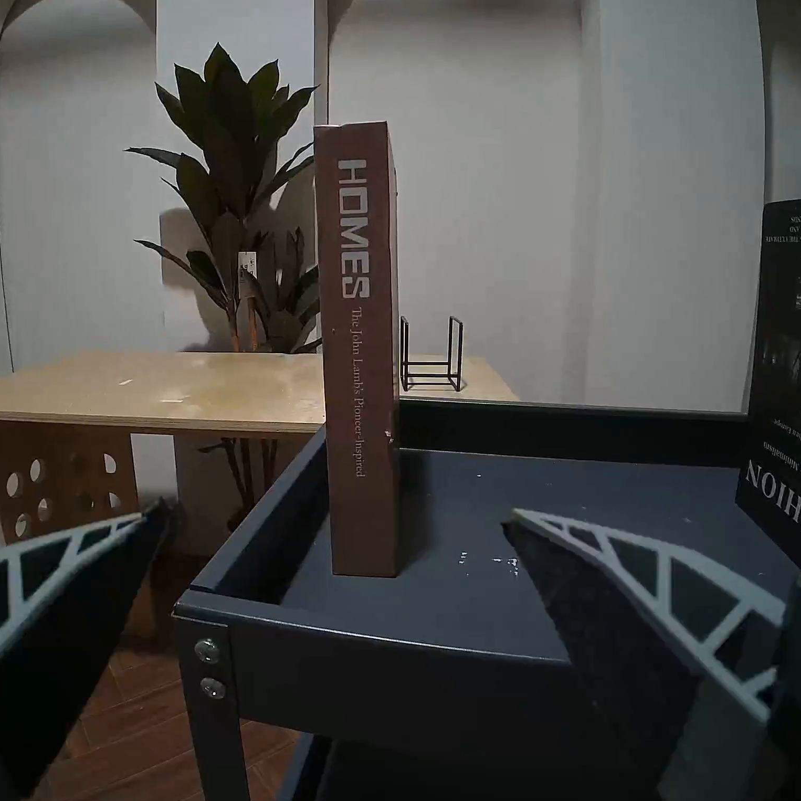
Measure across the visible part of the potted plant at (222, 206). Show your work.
Real size ≈ 68.6 cm
Endpoints: (219, 45), (224, 314)
Size in the image = sqrt((224 - 219)^2 + (314 - 45)^2) = 269 px
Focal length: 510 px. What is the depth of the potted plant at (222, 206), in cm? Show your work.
Depth = focal length * real size / size in the image = 510 * 68.6 / 269 = 130.1 cm
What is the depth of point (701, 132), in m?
1.270
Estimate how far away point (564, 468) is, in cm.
47.9
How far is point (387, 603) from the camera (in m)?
0.297
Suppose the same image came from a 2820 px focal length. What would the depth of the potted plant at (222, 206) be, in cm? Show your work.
Depth = focal length * real size / size in the image = 2820 * 68.6 / 269 = 719.2 cm
